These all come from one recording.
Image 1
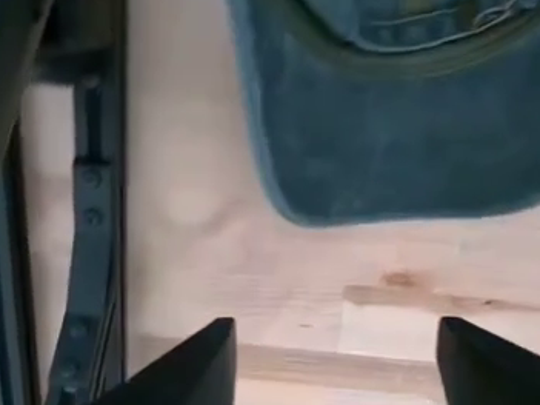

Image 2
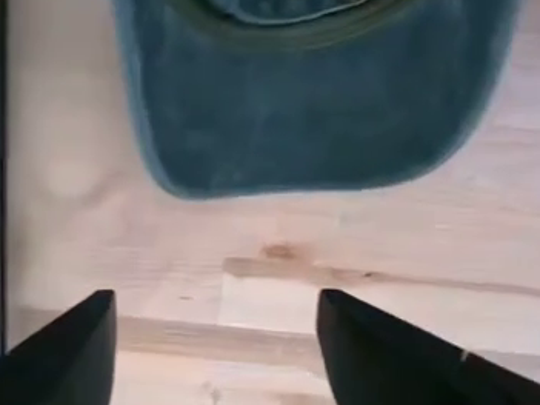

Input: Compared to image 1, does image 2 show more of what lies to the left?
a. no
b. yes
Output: a.
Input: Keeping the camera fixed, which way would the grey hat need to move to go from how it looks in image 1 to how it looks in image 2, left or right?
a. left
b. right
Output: a.
